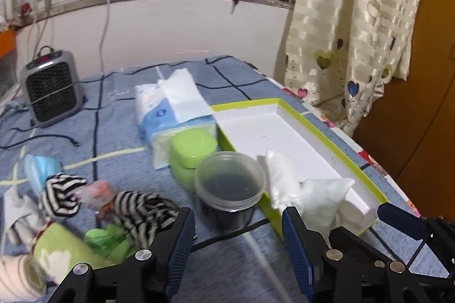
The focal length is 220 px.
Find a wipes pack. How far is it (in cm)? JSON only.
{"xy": [170, 106], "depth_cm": 26.0}
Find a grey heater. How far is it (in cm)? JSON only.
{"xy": [59, 78], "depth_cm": 28.1}
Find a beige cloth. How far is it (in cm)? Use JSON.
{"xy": [326, 44], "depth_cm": 63.3}
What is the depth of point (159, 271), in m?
0.071
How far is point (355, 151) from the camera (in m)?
0.357
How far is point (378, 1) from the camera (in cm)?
43.7
